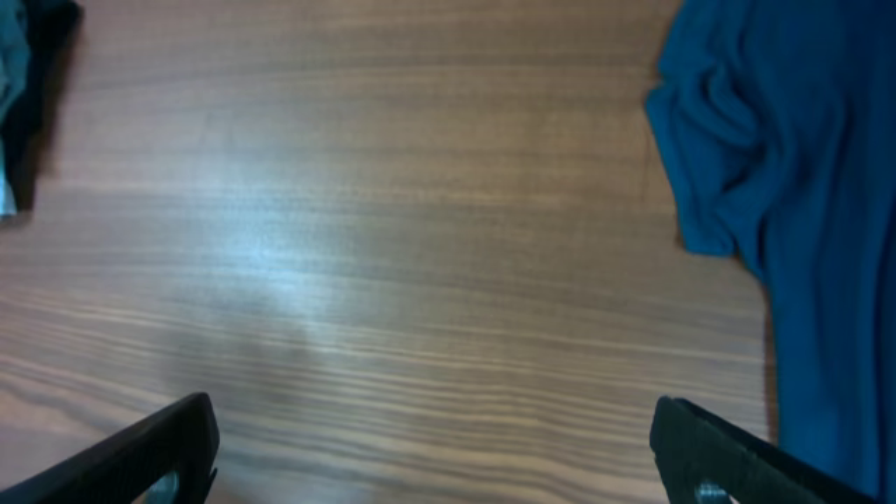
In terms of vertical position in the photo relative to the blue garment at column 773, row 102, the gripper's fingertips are further down.
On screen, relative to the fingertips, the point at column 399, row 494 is lower.
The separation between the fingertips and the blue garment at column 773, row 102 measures 16.6 inches.
